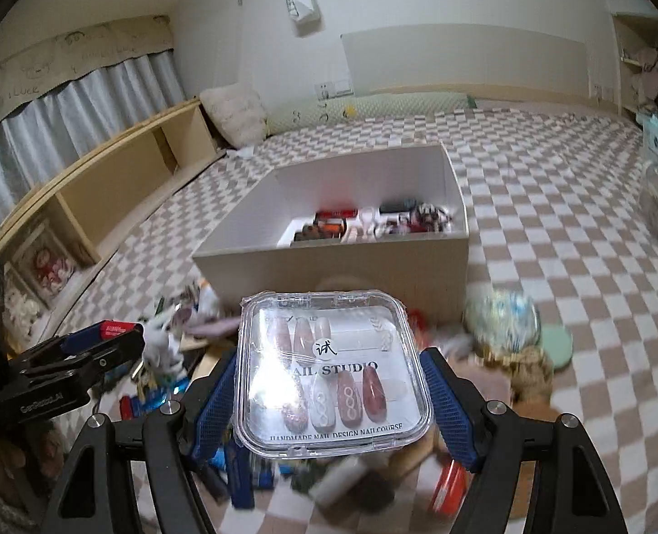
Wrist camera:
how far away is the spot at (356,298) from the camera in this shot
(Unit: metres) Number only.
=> 0.121
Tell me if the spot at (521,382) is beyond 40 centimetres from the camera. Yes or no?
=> No.
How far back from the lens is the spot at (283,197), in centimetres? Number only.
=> 52.8
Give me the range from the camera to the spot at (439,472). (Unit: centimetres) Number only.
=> 16.7
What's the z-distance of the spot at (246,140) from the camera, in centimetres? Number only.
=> 105.3
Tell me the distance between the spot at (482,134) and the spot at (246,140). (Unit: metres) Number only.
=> 0.894
